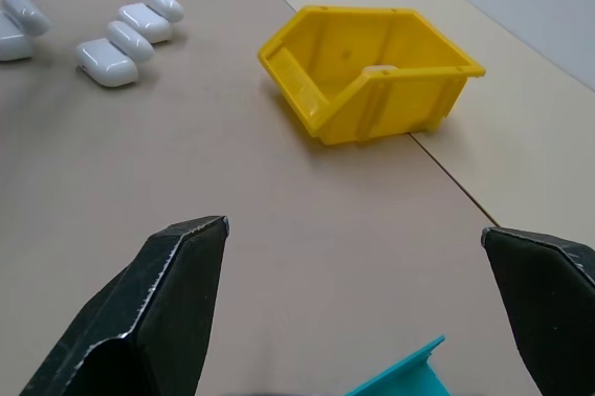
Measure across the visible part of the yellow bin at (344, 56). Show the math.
Real size ≈ 16.5 cm
Edge pixels: (295, 14), (431, 131)
Size in the image = √((431 - 295)² + (131 - 14)²) = 179 px
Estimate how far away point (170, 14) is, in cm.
38.0
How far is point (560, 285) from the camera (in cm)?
7.1
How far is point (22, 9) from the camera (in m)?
0.308
